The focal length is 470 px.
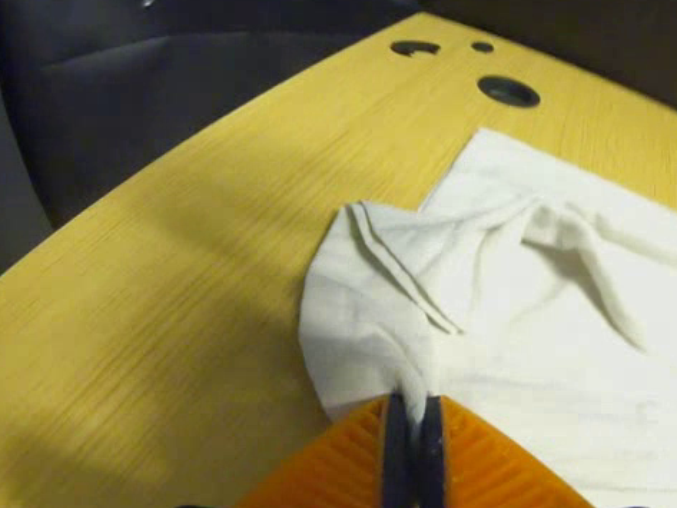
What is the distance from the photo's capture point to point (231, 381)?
171 millimetres

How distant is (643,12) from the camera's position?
0.270 meters

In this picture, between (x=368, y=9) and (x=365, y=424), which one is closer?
(x=365, y=424)

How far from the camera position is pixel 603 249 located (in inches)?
7.70

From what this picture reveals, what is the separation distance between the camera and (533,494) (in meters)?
0.082

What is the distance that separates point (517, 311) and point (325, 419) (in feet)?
0.322

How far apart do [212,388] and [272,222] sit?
0.101m

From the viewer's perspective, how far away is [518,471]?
0.306 ft

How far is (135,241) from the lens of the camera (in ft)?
0.715

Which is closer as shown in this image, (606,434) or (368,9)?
(606,434)

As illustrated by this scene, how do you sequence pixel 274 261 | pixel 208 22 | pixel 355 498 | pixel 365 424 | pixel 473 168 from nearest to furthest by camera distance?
pixel 355 498 → pixel 365 424 → pixel 274 261 → pixel 473 168 → pixel 208 22

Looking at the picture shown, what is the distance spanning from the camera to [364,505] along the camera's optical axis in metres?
0.085

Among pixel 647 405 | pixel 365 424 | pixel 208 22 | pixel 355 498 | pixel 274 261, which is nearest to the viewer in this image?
pixel 355 498

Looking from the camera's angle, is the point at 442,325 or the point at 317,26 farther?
the point at 317,26

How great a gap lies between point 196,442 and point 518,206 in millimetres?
193

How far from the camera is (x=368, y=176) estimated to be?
259 mm

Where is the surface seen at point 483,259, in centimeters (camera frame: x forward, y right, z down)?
(20.2, 6.6, 0.4)

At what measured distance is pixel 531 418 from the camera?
0.509 feet

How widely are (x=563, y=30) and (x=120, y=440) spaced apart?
0.468 meters

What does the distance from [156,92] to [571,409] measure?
51.9 cm

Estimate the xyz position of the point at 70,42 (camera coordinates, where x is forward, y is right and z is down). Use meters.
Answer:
(0.384, -0.303, -0.240)

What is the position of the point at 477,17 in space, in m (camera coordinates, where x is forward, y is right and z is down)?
(0.380, 0.130, -0.264)

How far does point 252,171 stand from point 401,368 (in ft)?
0.528
